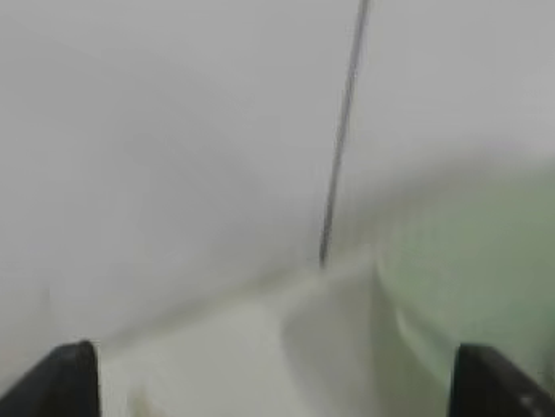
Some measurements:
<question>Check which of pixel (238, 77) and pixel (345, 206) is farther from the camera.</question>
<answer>Pixel (345, 206) sits farther back.</answer>
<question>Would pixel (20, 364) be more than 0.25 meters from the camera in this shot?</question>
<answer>Yes</answer>
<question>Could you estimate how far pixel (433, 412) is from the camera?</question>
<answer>I'd estimate 0.320 meters.</answer>
